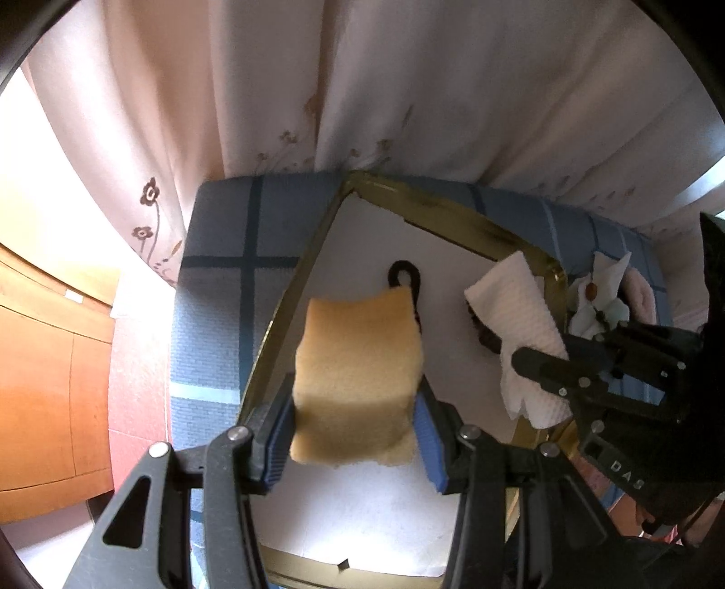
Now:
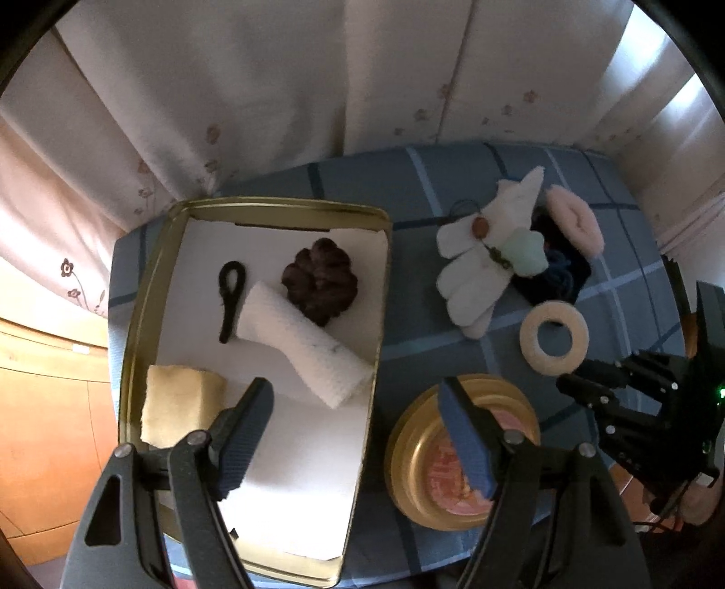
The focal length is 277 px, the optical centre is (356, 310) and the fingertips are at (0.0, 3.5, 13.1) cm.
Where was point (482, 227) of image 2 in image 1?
[593, 291]
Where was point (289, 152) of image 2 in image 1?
[451, 165]
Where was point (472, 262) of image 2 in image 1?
[586, 318]
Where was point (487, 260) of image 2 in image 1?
[593, 319]
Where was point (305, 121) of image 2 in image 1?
[478, 144]
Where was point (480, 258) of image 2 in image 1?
[590, 316]
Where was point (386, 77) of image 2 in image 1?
[568, 145]
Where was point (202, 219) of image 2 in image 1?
[366, 199]
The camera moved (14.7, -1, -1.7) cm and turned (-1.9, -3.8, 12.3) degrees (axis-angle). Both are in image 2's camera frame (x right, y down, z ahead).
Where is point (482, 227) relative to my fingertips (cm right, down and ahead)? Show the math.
Match in image 1: (593, 291)
Lens distortion: too large to triangulate
Depth by eye ~ 21.5 cm
Right of the camera ~ 11.0 cm
Down from the camera ~ -7.2 cm
Offset = (right, down, depth) - fingertips = (11.0, -7.2, 21.5) - (0.0, 3.5, 13.1) = (11.0, -10.7, 8.4) cm
Would the fingertips close on that exact spot? no
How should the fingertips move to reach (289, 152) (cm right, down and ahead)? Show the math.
Match in image 1: (451, 165)
Lens distortion: too large to triangulate
Depth by eye ~ 24.9 cm
Right of the camera ~ -7.0 cm
Down from the camera ~ -16.5 cm
Offset = (right, down, depth) - fingertips = (-7.0, -16.5, 24.9) - (0.0, 3.5, 13.1) = (-7.0, -20.0, 11.8) cm
Would the fingertips close on that exact spot? no
